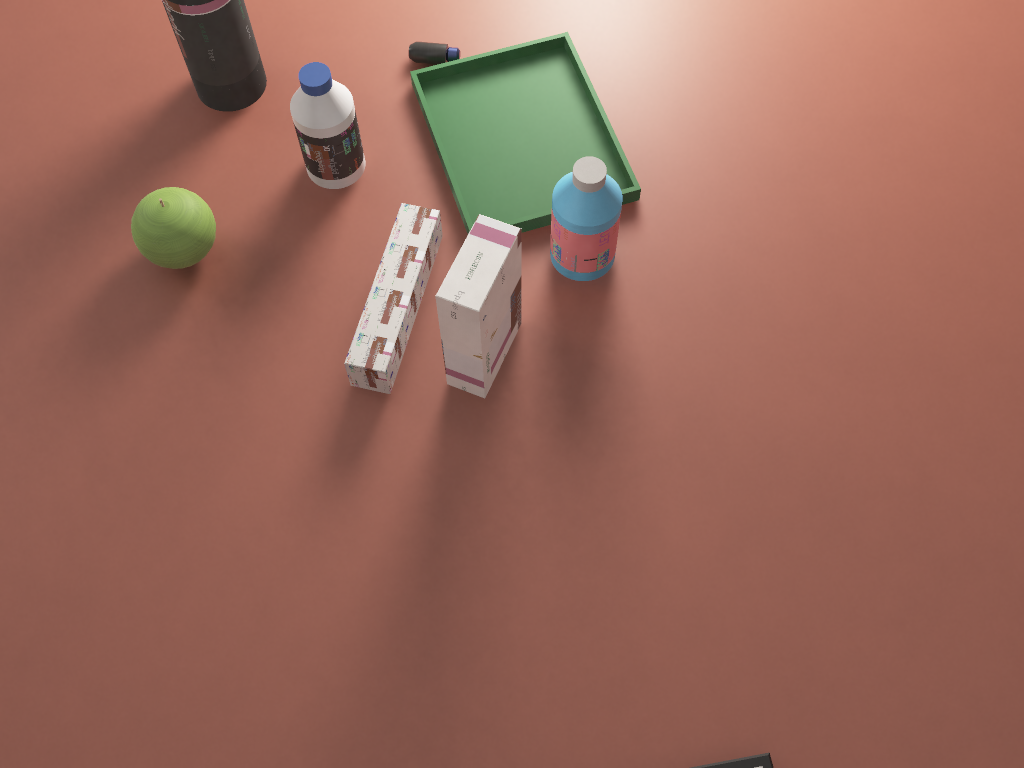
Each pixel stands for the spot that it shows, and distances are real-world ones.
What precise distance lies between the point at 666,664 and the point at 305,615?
0.306 meters

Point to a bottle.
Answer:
(585, 221)

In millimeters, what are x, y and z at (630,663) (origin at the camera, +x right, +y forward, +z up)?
(98, 929, -231)

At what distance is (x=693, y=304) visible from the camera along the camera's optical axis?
3.555ft

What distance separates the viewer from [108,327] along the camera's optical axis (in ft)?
3.536

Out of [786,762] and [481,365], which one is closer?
[786,762]

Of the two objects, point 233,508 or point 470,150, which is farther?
point 470,150

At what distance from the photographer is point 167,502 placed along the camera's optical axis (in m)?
0.996

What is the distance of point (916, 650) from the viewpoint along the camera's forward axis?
36.67 inches

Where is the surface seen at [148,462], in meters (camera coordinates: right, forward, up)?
(-0.329, 1.014, -0.071)

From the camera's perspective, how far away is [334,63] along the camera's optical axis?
1.225 meters

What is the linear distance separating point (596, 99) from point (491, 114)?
112mm

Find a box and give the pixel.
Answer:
(394, 299)

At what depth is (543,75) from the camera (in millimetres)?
1211

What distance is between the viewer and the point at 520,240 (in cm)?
94.6

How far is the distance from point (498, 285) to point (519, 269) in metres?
0.059

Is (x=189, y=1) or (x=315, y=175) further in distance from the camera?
(x=315, y=175)

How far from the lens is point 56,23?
1.255 m

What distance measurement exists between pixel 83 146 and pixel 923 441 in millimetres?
891
